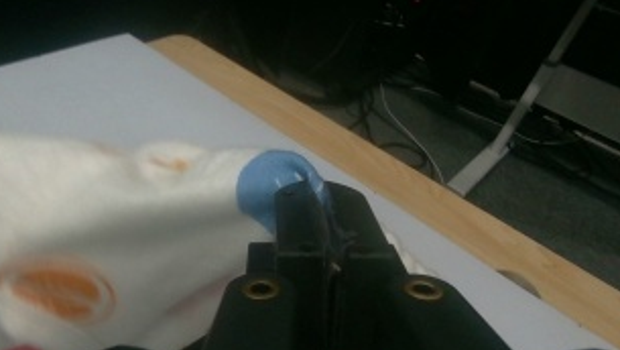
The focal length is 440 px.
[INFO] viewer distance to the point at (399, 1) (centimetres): 185
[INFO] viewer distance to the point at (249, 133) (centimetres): 47
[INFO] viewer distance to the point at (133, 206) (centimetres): 11
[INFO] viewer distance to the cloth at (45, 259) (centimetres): 11
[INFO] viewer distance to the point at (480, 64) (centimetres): 189
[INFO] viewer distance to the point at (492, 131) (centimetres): 191
